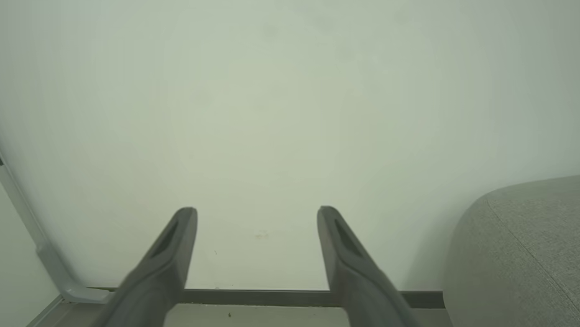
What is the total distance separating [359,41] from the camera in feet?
1.62

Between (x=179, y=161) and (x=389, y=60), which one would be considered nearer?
(x=389, y=60)

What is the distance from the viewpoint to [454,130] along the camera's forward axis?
1.696 feet

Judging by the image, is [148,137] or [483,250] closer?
[483,250]

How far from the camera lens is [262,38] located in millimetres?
515

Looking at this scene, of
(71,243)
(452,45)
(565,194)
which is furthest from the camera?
(71,243)

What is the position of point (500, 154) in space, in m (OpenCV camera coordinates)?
(0.343, -0.013, 0.519)

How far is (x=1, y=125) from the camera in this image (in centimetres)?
65.6

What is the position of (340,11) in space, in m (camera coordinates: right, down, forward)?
(0.073, -0.221, 0.484)

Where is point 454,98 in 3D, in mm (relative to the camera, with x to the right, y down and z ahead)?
(253, -98, 501)

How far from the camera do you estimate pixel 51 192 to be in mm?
706

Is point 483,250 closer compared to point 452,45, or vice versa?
point 483,250

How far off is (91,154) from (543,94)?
0.83 m

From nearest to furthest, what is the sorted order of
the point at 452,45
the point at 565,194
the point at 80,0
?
1. the point at 565,194
2. the point at 452,45
3. the point at 80,0

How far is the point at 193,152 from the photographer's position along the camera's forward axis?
608mm

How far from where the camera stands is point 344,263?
0.280ft

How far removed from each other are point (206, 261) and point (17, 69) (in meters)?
0.57

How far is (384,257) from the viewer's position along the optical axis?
0.63m

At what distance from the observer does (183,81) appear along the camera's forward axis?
1.839 ft

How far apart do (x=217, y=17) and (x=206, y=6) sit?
0.076 feet

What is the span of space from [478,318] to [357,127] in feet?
1.10

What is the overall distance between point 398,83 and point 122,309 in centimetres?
51.4

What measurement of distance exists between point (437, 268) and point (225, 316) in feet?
1.64
